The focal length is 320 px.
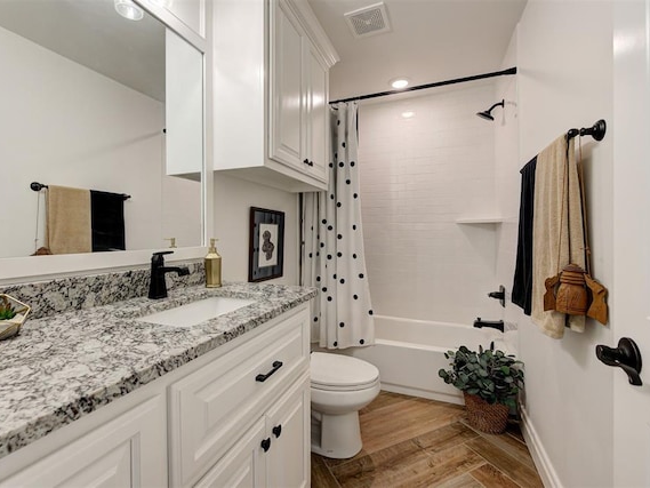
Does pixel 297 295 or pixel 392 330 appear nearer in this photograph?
pixel 297 295

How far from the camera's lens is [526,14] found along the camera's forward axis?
178 cm

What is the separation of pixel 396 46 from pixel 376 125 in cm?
96

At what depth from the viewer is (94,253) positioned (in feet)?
3.45

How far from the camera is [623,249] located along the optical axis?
2.00 ft

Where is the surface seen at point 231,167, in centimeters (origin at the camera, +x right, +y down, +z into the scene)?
(-43, -35, 146)

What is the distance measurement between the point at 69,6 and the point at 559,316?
1954 millimetres

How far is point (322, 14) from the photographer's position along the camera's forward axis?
70.3 inches

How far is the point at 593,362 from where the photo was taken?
1129 millimetres

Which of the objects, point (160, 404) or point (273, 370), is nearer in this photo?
point (160, 404)

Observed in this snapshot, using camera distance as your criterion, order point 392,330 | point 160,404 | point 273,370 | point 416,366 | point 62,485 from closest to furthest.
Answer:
point 62,485 → point 160,404 → point 273,370 → point 416,366 → point 392,330

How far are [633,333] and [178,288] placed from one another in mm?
1385

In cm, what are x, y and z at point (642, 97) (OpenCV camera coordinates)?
(53, -25, 56)

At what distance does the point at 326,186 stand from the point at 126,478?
5.87 ft

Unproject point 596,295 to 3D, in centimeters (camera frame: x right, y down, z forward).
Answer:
(85, 16, 103)

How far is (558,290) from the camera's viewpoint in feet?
3.68

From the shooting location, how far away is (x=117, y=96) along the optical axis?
1134 millimetres

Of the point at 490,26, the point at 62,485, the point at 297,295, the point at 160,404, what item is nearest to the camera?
the point at 62,485

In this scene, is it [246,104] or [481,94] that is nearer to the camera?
[246,104]

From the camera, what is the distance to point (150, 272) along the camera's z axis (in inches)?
46.9

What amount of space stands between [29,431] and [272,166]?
1.20 metres

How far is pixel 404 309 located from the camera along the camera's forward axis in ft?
9.75

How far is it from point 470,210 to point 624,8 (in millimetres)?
2252
